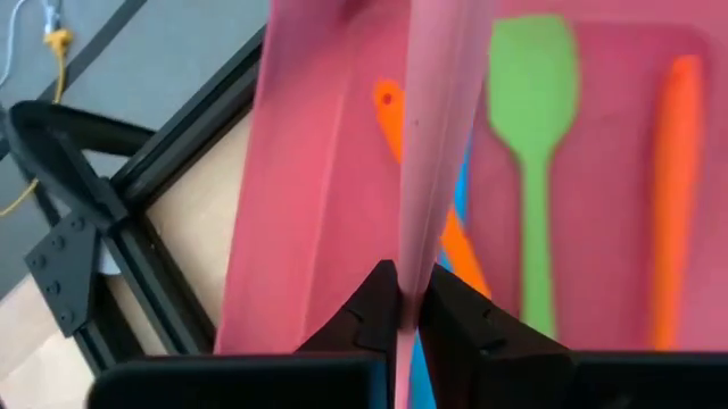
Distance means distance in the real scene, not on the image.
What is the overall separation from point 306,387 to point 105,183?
0.231 m

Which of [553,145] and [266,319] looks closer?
[553,145]

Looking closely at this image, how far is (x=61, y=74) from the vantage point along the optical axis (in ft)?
4.822

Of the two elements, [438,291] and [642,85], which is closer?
[438,291]

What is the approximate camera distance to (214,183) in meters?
0.218

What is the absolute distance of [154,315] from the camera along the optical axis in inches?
8.35

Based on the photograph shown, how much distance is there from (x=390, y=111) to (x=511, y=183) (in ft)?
0.222

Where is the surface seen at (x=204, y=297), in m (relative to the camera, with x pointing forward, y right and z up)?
(0.220, -0.098, -0.053)

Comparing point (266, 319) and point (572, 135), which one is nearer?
point (572, 135)

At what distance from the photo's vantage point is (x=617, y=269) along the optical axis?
0.163 meters

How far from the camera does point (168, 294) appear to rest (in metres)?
0.213

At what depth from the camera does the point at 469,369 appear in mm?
62

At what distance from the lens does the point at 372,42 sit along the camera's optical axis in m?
0.191

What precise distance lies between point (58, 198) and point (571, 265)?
0.275 m

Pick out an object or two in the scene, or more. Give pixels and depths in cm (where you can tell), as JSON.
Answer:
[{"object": "pink spatula", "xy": [438, 148]}, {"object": "orange utensil", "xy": [677, 181], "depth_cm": 15.3}, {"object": "green spatula", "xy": [531, 125], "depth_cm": 17.1}]

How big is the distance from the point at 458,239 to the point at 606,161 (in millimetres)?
75

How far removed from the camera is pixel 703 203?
0.155 m

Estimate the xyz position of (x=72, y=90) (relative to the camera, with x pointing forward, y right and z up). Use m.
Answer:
(1.432, -1.159, 0.464)
